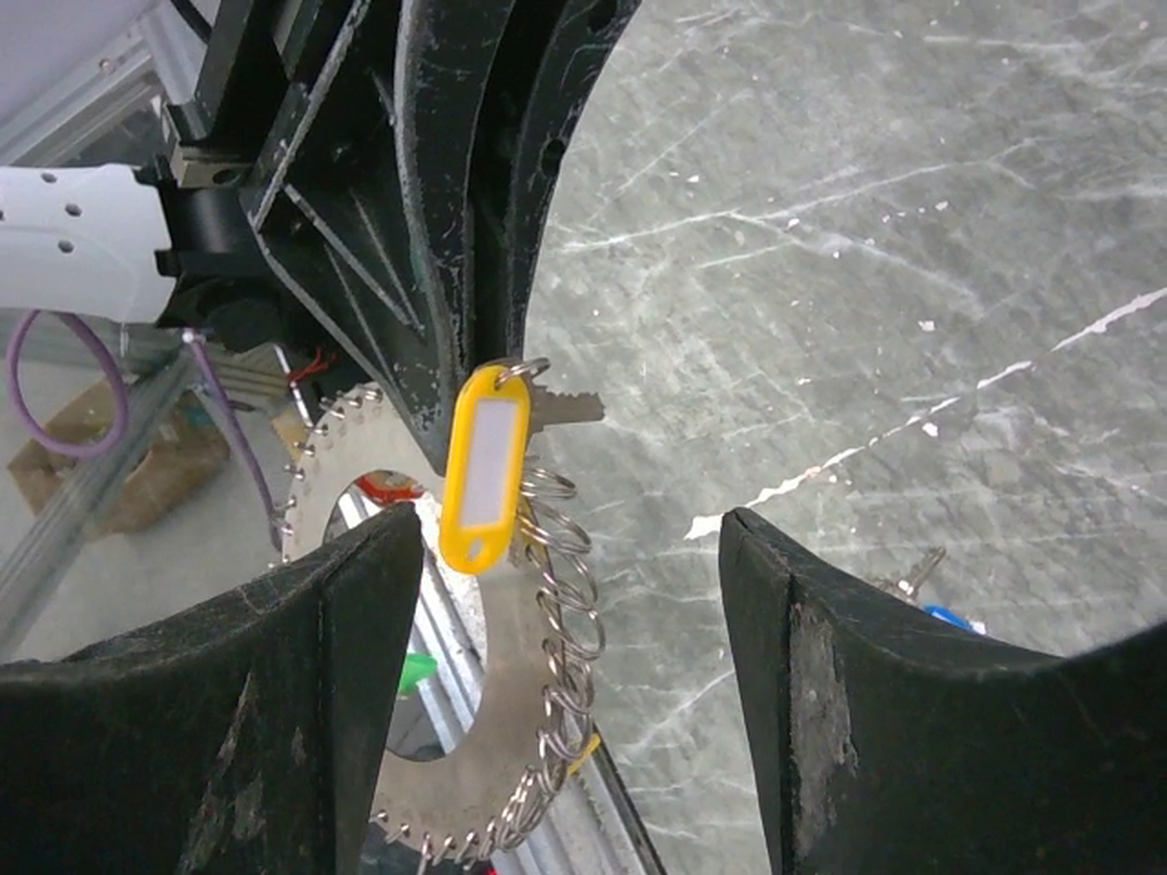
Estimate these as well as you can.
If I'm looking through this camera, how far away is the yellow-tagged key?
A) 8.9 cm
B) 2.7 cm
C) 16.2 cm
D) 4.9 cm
C

